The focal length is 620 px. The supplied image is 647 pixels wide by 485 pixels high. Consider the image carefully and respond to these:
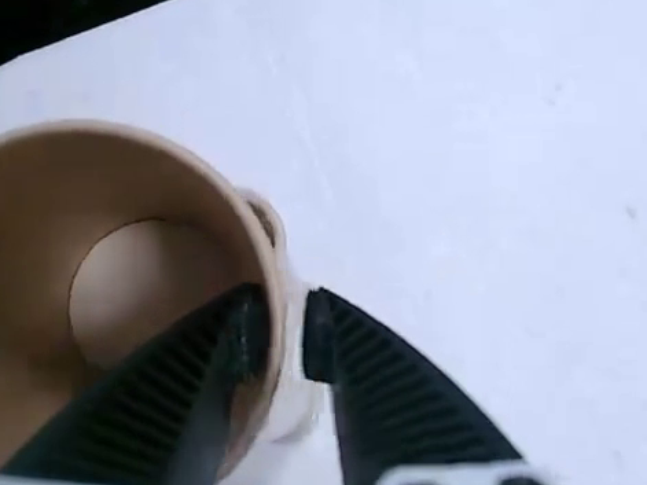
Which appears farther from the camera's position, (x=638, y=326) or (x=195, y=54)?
(x=195, y=54)

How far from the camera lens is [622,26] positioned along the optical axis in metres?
0.346

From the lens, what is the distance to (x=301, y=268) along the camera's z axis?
1.083 ft

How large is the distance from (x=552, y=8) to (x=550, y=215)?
124 millimetres

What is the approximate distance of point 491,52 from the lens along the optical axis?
35.0 cm

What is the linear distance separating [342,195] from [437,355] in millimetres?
97

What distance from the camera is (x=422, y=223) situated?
32.9 cm

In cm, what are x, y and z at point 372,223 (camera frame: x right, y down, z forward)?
(2.6, -1.0, 33.2)

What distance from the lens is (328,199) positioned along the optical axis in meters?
0.338

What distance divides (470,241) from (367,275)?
5.6cm

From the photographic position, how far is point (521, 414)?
0.300 m

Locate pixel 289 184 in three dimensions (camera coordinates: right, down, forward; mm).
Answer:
(-19, -32, 343)

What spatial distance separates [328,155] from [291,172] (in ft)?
0.075

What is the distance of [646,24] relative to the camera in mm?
344

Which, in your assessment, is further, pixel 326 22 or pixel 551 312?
pixel 326 22

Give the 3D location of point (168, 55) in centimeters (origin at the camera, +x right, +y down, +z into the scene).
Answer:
(-9.6, -11.5, 37.5)

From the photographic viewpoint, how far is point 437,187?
0.333 meters

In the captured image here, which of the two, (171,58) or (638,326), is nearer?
(638,326)

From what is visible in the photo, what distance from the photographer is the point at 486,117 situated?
340mm

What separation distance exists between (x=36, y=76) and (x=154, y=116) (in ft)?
0.286

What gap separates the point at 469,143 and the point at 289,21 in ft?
0.435
